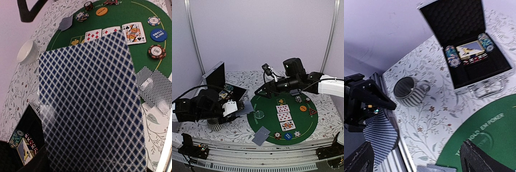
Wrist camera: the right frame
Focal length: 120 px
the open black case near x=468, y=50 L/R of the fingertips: Right
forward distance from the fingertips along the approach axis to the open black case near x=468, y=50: 35.1 cm
